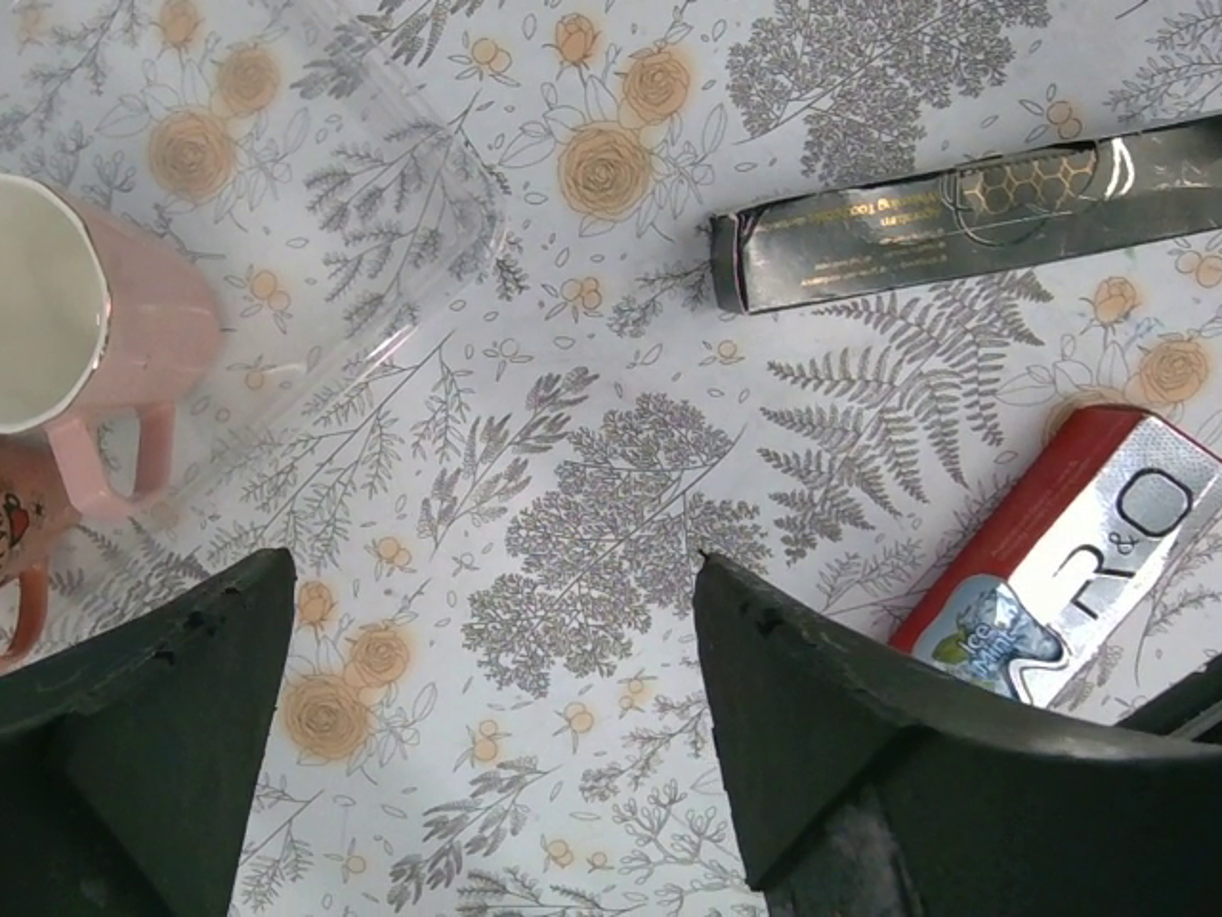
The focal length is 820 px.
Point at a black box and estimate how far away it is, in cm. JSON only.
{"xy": [1045, 205], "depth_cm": 29.5}
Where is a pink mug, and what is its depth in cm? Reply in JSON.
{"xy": [42, 310], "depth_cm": 33.8}
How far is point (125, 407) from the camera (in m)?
0.30
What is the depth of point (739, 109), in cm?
34.4
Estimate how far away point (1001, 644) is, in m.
0.32
